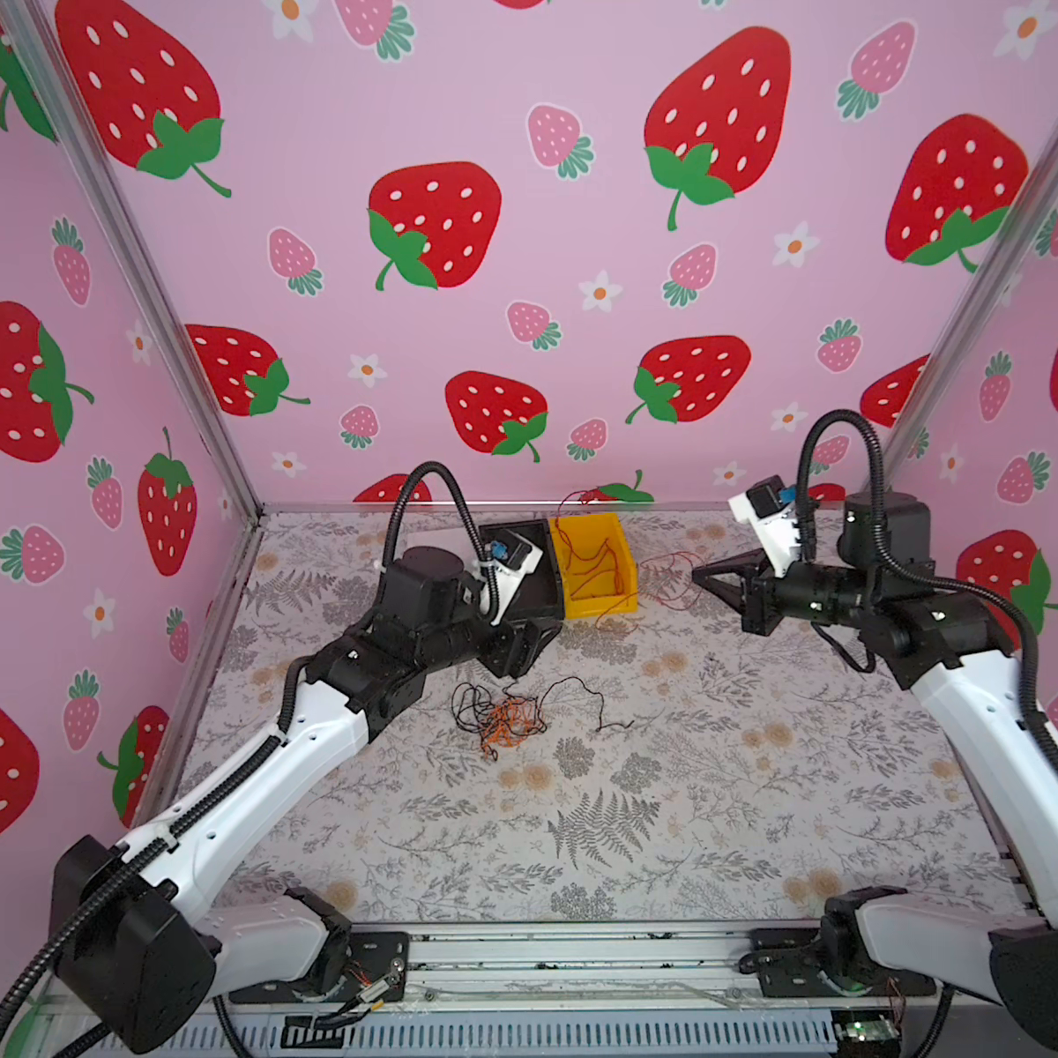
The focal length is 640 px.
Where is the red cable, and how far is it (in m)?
(584, 559), 1.144 m
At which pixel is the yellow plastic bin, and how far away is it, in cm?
(598, 571), 110.2 cm
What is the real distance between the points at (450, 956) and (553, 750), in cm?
28.7
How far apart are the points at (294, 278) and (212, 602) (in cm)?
56.9
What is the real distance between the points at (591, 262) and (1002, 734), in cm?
76.9
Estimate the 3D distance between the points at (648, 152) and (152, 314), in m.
0.721
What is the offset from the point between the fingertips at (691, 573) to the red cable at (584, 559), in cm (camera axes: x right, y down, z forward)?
-7.9, -2.2, 43.0
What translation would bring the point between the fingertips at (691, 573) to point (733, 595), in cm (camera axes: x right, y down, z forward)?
3.8, 2.3, -2.8
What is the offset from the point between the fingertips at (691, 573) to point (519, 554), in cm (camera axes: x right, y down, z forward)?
-19.0, -2.0, -7.6
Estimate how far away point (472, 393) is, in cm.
108.9
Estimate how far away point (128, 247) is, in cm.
85.8
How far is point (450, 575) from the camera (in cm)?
57.6
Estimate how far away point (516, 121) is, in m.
0.794
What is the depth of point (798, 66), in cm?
75.1
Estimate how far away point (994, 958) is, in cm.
45.7
